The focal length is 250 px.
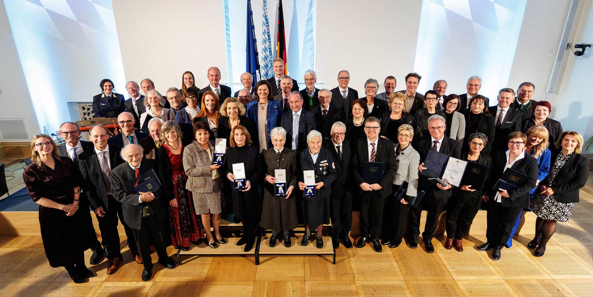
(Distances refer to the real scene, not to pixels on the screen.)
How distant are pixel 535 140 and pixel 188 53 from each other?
6294mm

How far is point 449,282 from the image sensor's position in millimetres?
2879

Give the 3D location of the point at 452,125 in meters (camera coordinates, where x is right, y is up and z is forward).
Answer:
(2.15, 0.32, 3.52)

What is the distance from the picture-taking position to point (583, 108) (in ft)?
18.5

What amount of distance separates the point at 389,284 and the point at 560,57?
21.1ft

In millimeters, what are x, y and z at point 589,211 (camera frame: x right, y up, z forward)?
(5001, -1074, 4340)

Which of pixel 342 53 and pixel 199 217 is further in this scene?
pixel 342 53

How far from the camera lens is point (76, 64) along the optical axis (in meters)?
5.96

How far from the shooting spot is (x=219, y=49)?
5746mm

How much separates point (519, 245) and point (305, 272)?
302cm

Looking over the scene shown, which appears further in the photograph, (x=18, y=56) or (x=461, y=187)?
(x=18, y=56)

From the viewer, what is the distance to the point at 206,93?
10.4 feet

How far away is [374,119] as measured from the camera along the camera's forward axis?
9.53 ft

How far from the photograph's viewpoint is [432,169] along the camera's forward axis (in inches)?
117

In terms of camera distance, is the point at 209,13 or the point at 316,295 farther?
the point at 209,13

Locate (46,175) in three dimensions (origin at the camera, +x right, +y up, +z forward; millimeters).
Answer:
(-2394, -256, 2432)

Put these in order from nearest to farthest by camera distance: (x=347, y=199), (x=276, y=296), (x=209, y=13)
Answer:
(x=276, y=296)
(x=347, y=199)
(x=209, y=13)

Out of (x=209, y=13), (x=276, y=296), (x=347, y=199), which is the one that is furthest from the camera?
(x=209, y=13)

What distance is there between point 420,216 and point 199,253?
2830mm

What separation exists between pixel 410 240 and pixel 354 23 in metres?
4.54

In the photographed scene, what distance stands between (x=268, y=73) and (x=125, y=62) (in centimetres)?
319

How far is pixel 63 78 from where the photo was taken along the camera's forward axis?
605cm

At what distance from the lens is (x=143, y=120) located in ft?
11.7
